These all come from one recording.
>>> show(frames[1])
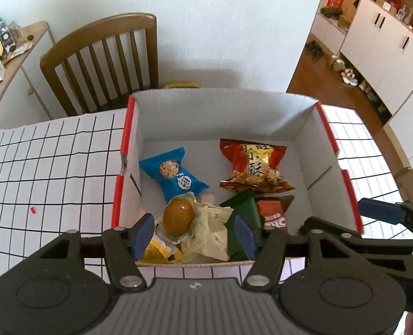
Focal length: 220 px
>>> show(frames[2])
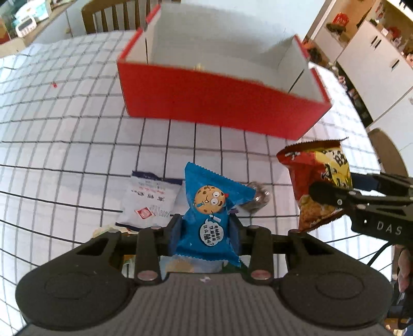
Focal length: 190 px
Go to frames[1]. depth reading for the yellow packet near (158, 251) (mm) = 241
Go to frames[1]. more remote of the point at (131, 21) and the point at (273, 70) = point at (273, 70)
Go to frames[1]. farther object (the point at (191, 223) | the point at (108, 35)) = point at (108, 35)
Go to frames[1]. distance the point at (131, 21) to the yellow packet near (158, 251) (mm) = 758
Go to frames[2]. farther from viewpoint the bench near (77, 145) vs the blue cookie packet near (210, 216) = bench
